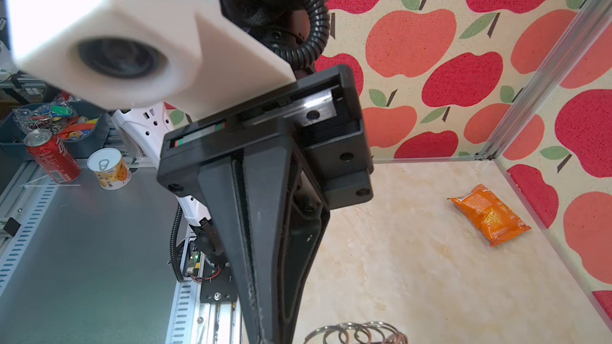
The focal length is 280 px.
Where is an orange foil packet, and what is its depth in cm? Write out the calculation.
Location: (491, 216)
Endpoints: (475, 226), (502, 202)
Apparent size = sqrt((502 - 475)^2 + (226 - 202)^2) = 36 px
Actual size: about 8.0 cm
Distance from the camera = focal length * actual size / apparent size = 280 * 8.0 / 36 = 62.2 cm
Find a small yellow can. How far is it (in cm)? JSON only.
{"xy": [105, 160], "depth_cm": 66.2}
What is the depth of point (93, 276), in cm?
56.2
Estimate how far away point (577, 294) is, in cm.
56.7
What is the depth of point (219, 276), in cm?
56.0
